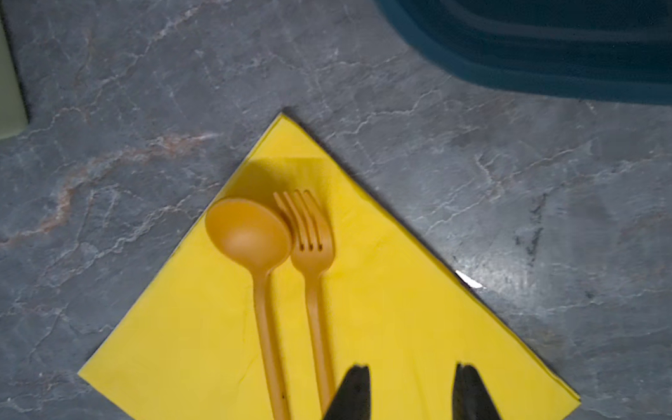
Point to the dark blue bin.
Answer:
[651,57]

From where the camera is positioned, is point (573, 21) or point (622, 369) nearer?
point (573, 21)

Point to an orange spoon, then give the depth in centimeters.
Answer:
(248,235), 21.8 centimeters

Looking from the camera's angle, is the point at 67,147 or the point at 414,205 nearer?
the point at 414,205

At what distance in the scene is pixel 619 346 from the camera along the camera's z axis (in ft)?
0.657

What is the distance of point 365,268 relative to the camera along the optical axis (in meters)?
0.222

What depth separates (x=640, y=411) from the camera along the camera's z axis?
209 millimetres

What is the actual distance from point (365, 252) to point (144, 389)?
163mm

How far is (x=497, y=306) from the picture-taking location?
8.31 inches

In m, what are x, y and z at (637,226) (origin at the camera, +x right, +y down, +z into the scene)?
(0.137, 0.008, 0.178)

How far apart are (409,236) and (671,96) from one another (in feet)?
0.416

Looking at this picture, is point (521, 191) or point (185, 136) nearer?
point (521, 191)

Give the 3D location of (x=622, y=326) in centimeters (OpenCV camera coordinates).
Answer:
(13.9, 5.3, 19.7)

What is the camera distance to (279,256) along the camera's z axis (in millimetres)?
223

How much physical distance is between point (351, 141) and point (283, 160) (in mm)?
34

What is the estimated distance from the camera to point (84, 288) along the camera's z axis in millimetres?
278

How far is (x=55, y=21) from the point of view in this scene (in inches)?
8.77

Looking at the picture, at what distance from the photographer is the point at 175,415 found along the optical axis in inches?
11.45

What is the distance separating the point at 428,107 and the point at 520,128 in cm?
4.2
